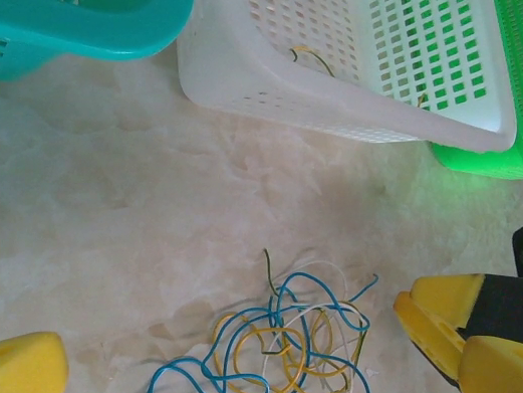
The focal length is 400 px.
is the teal basket at (12, 16) to the right of the robot's gripper?
No.
Quick check: is the end effector to the left of the white basket at (408, 35)?
Yes.
What's the vertical direction in the image for the gripper to approach the white basket at (408, 35)?
up
Approaching the teal basket at (12, 16): gripper down or up in the image?
up
